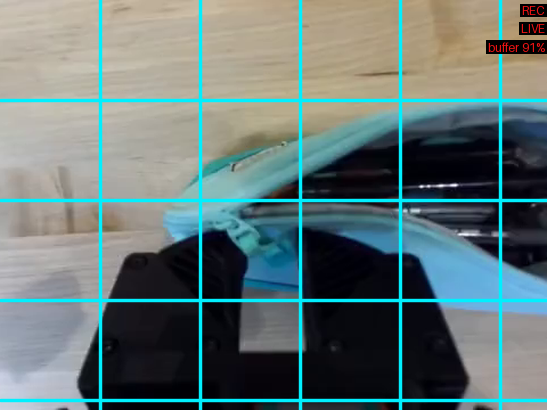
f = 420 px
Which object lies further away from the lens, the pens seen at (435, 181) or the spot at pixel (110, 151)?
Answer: the spot at pixel (110, 151)
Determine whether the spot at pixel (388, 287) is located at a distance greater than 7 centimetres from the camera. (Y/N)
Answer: Y
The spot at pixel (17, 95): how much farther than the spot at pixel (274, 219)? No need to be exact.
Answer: about 10 centimetres
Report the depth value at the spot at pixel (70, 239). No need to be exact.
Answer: about 27 centimetres
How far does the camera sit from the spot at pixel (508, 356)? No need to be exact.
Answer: about 26 centimetres
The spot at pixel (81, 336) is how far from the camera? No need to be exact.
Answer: about 28 centimetres
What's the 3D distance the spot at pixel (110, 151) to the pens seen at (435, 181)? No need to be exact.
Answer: about 20 centimetres
